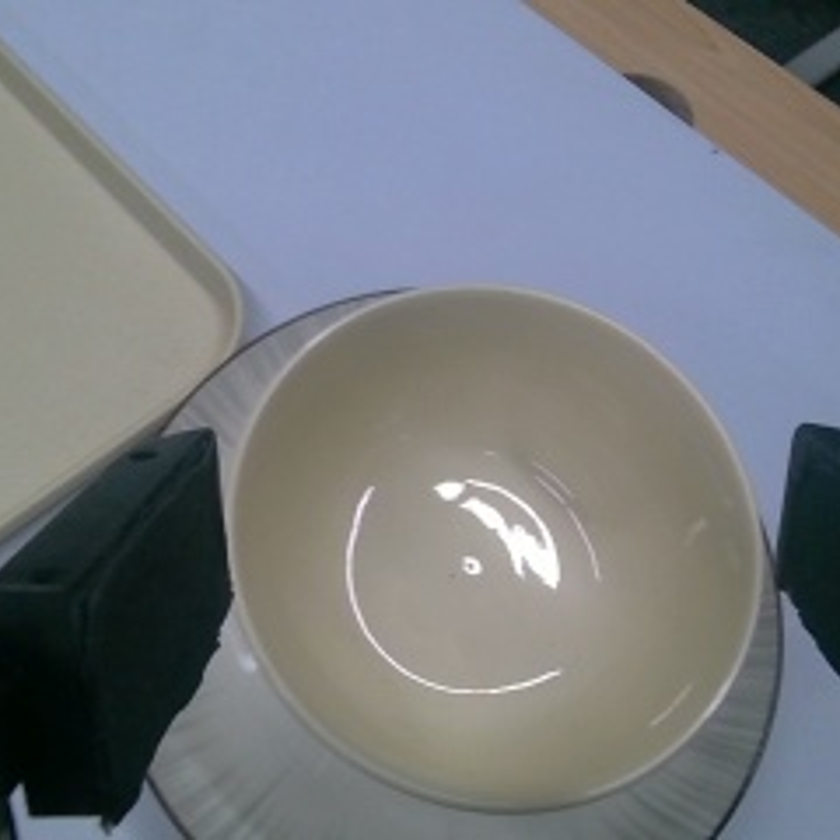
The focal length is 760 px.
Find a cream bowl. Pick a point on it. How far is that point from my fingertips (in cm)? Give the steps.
Where the fingertips would meet: at (492, 464), depth: about 11.2 cm
Cream bowl: at (498, 554), depth: about 22.3 cm
Ahead = object depth - fingertip depth = 22.3 - 11.2 = 11.1 cm
Right of the fingertips: about 1.1 cm
Down from the fingertips: about 3.3 cm
Total distance = sqrt(ahead^2 + right^2 + down^2) = sqrt(11.1^2 + 1.1^2 + 3.3^2) = 11.6 cm
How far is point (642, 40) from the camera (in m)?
0.380
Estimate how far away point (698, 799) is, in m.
0.190
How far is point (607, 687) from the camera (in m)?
0.194
